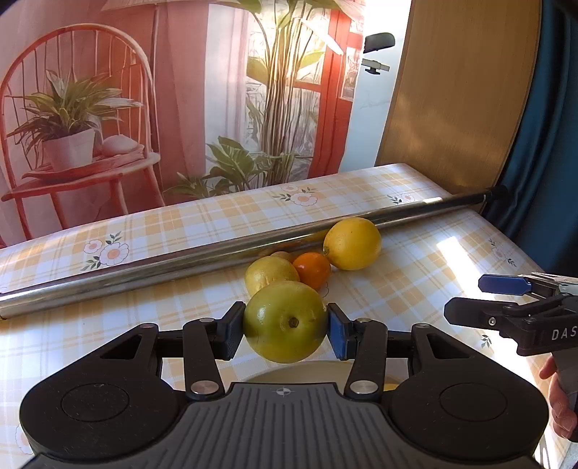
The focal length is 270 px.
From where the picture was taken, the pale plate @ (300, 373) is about 173 millimetres away.
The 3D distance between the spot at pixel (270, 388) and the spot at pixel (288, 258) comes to 203 millimetres.
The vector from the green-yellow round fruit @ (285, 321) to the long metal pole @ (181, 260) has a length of 154 millimetres.
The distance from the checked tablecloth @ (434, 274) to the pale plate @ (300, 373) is 216 millimetres.
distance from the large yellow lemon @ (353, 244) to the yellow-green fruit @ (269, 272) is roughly 90 millimetres
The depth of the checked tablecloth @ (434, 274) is 293 millimetres.
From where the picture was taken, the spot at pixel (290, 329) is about 124 millimetres away.
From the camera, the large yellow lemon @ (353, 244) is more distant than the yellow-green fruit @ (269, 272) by 37 millimetres.
